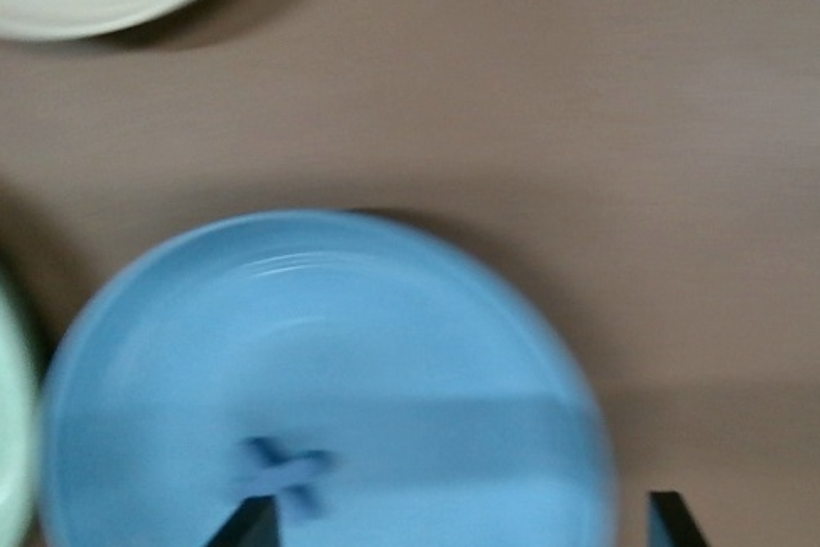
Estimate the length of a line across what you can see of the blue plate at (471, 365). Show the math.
Actual size ≈ 19.9 cm
Edges: (43, 438), (608, 438)
Size in the image = 608 - 43 = 565 px
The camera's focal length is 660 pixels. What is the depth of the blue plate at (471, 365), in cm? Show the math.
Distance = focal length × actual size / size in the image = 660 × 19.9 / 565 = 23.2 cm
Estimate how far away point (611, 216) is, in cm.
22.5
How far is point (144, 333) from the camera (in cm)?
22.8
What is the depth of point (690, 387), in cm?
23.1
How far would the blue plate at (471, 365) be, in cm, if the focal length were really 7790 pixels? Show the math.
Distance = focal length × actual size / size in the image = 7790 × 19.9 / 565 = 274.4 cm
